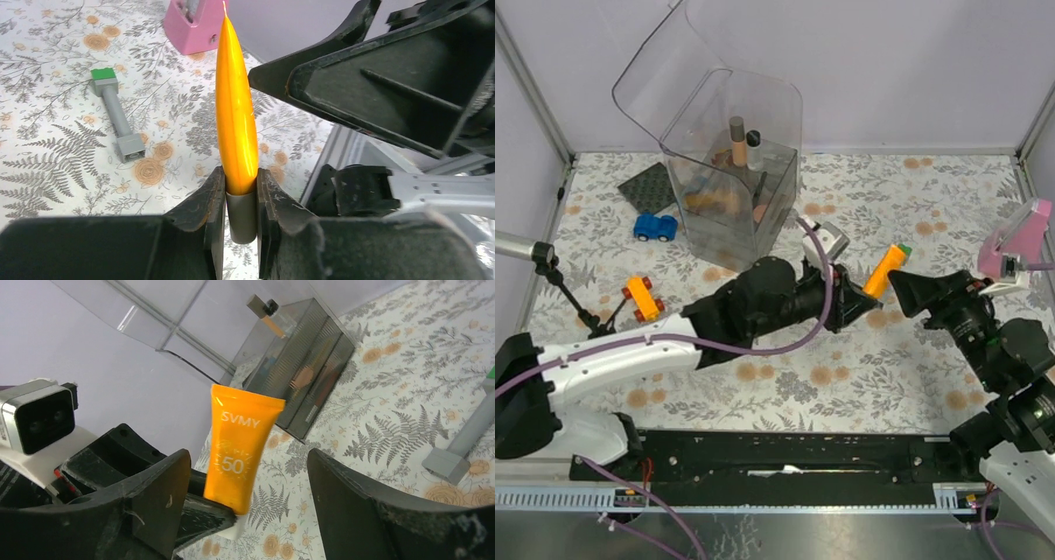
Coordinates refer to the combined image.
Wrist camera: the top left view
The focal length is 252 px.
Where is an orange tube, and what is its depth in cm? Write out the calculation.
Location: (234, 117)
Opposite edges: (223, 22), (250, 242)
Span in the image = sqrt((250 - 223)^2 + (242 - 22)^2) = 222 px
Real span: about 10.9 cm
Depth = focal length * real span / span in the image = 252 * 10.9 / 222 = 12.4 cm
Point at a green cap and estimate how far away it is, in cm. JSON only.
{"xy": [104, 74], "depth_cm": 39.0}
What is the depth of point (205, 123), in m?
0.46
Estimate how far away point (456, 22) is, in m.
0.11
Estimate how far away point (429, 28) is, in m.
0.11
